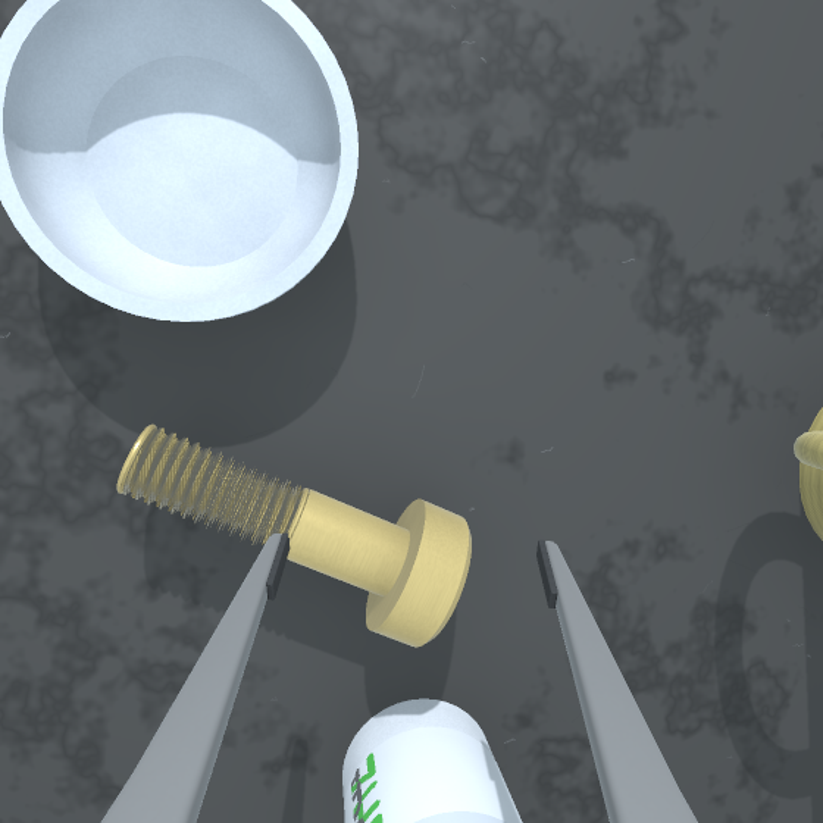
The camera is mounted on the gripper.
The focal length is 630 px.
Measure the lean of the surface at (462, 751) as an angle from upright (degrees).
0
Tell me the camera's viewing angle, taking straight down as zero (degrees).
11
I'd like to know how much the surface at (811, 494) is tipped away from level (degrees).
90
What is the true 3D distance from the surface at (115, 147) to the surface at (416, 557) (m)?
0.132
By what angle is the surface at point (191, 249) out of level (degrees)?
0
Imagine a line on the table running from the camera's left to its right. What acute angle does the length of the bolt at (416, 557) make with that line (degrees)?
25
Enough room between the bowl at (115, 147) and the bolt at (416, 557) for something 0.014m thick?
yep
